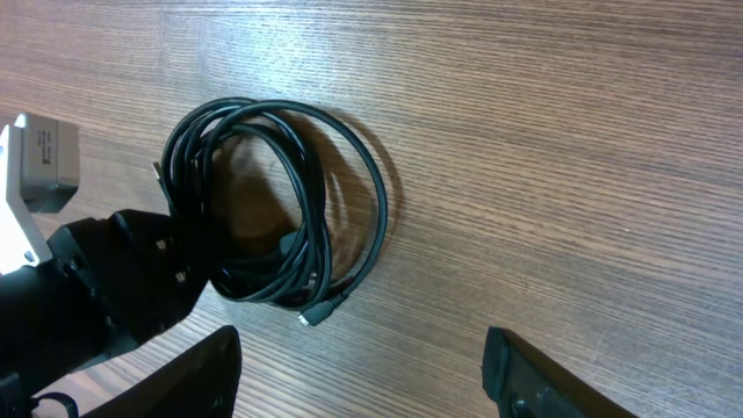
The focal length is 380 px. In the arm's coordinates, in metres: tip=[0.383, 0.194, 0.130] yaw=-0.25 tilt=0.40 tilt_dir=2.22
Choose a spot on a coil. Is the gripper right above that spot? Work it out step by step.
Coil: at (312, 179)
Going straight down, the gripper lands at: (441, 226)
Error right in the picture: about -0.080 m
Error up in the picture: about 0.025 m
Picture right, in the arm's axes = (cos(yaw), sin(yaw)) = (cos(-0.25), sin(-0.25)) = (0.969, -0.247)
Picture up, in the arm's axes = (-sin(yaw), cos(yaw)) = (0.247, 0.969)
Move = error right * picture right + error up * picture up = -0.080 * (0.969, -0.247) + 0.025 * (0.247, 0.969) = (-0.071, 0.044) m
Target = tip + move = (0.383, 0.194) + (-0.071, 0.044) = (0.312, 0.238) m
Length of the move = sqrt((-0.071)^2 + 0.044^2) = 0.084 m
Lined up (within 0.02 m)? 0.084 >= 0.02, so no
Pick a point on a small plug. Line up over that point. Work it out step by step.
Small plug: at (319, 312)
Going straight down, the gripper lands at: (441, 226)
Error right in the picture: about -0.077 m
Error up in the picture: about -0.064 m
Picture right, in the arm's axes = (cos(yaw), sin(yaw)) = (cos(-0.25), sin(-0.25)) = (0.969, -0.247)
Picture up, in the arm's axes = (-sin(yaw), cos(yaw)) = (0.247, 0.969)
Move = error right * picture right + error up * picture up = -0.077 * (0.969, -0.247) + (-0.064) * (0.247, 0.969) = (-0.090, -0.043) m
Target = tip + move = (0.383, 0.194) + (-0.090, -0.043) = (0.293, 0.151) m
Length of the move = sqrt((-0.090)^2 + (-0.043)^2) = 0.100 m
Lined up to begin with (within 0.02 m)? 0.100 >= 0.02, so no
